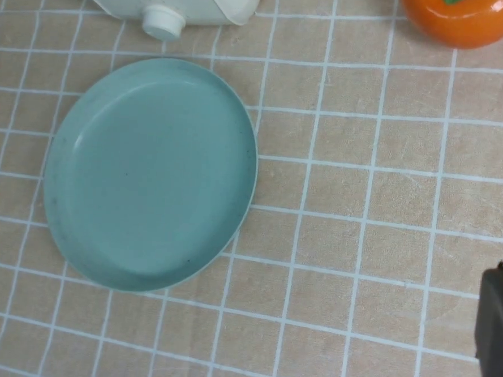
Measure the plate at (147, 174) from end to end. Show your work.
Real size ≈ 18.9 cm
Edge pixels: (78, 271), (221, 80)
Size in the image = √((221 − 78)² + (271 − 80)²) = 239 px
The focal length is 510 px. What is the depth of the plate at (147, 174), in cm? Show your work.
Distance = focal length × real size ÷ size in the image = 510 × 18.9 ÷ 239 = 40.3 cm
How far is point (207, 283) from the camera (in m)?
0.40
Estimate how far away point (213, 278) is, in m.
0.40
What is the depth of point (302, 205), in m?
0.39
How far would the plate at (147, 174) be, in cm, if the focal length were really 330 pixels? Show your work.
Distance = focal length × real size ÷ size in the image = 330 × 18.9 ÷ 239 = 26.1 cm
